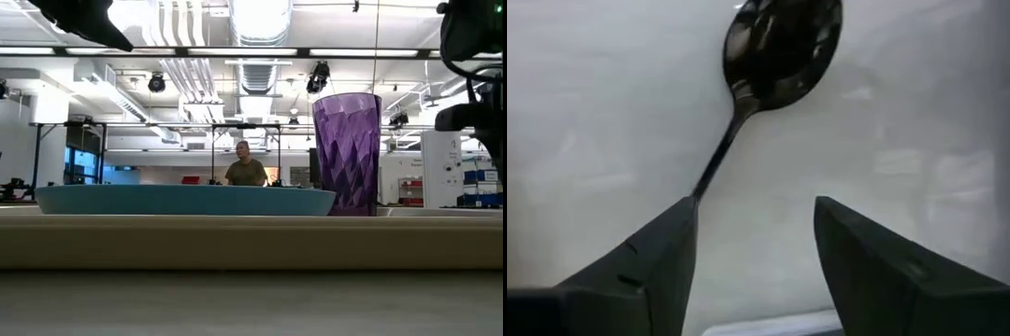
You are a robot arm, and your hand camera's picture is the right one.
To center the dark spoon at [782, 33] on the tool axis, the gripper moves 1 cm to the right and 5 cm up.
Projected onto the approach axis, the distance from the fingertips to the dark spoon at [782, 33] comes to 4 cm.
